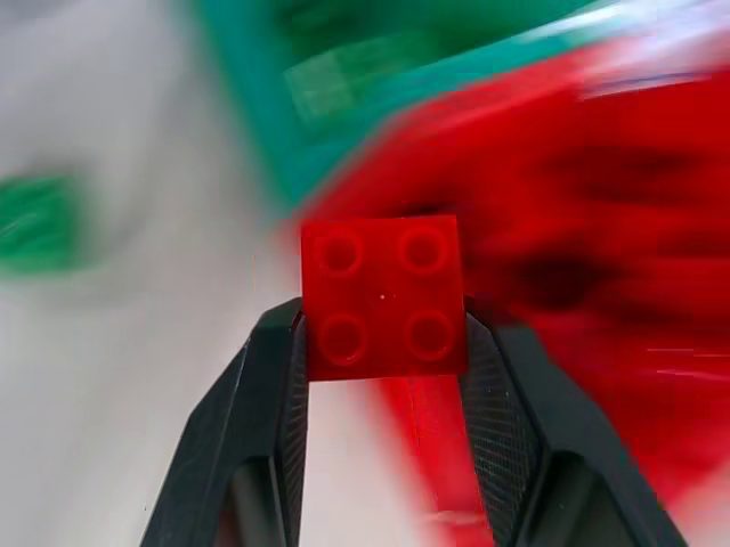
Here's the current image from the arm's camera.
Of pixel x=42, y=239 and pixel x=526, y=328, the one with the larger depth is pixel x=42, y=239.
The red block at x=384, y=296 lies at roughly 86 millimetres from the camera.
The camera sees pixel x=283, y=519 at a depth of 63 millimetres.
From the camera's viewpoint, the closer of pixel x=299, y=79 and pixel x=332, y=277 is pixel x=332, y=277.
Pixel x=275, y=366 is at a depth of 68 millimetres.
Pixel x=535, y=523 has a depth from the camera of 61 millimetres.
